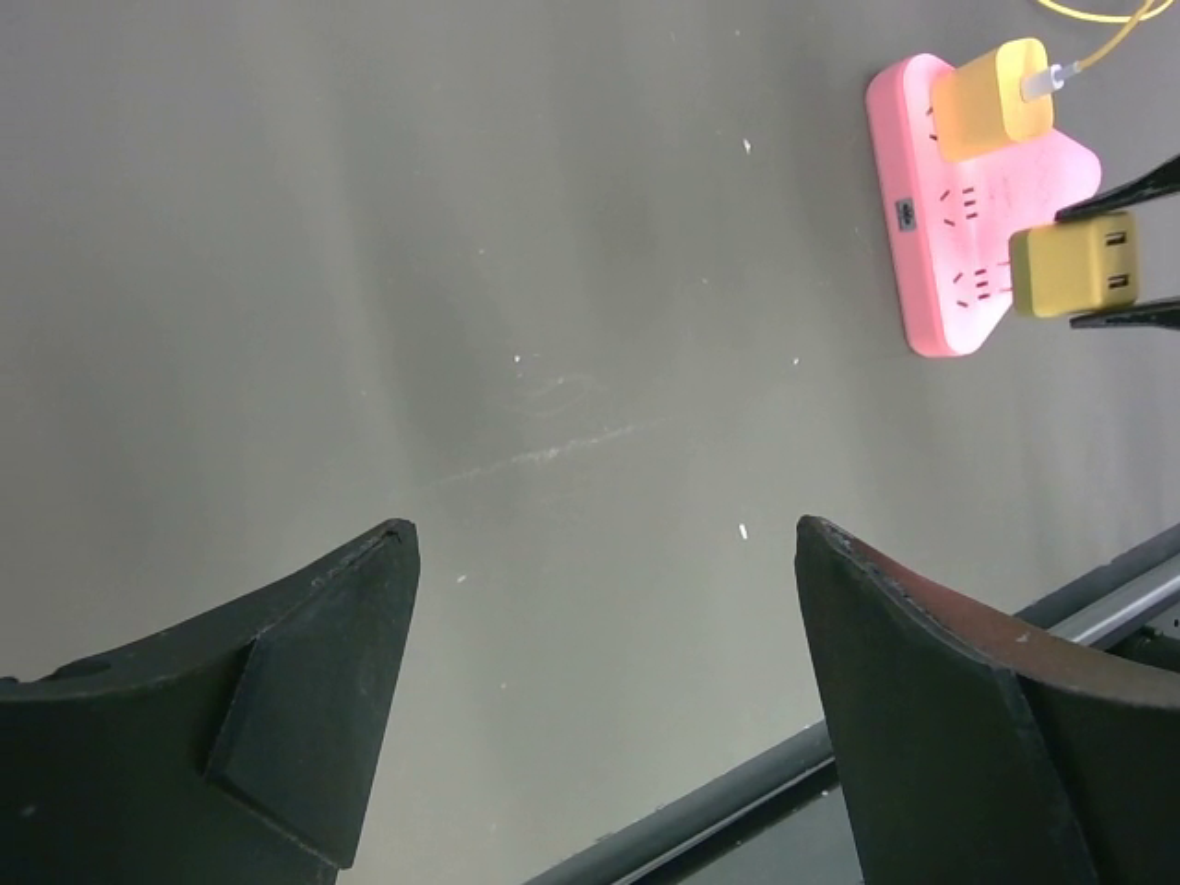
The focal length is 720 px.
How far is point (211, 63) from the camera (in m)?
0.244
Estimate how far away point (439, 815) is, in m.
0.297
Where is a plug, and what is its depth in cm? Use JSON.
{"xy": [1072, 266], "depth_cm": 30.7}
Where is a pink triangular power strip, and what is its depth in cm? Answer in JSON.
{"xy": [952, 212], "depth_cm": 36.2}
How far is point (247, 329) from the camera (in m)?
0.254
